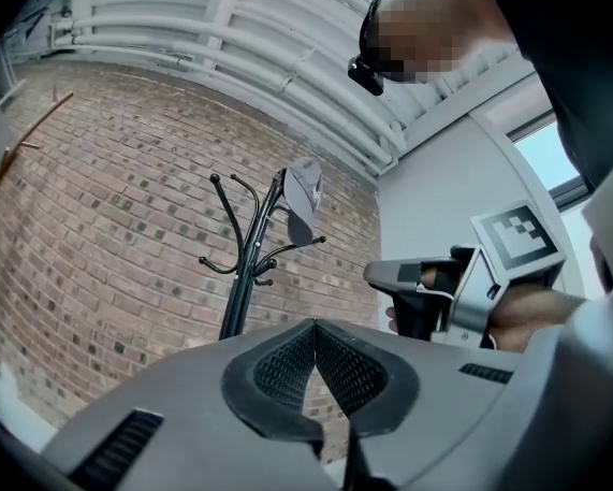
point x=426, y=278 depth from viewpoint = 4.8in
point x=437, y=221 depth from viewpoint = 36.9in
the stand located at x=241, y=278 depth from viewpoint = 15.2in
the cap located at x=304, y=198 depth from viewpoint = 12.8in
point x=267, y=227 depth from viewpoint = 30.9in
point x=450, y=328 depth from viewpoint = 3.6in
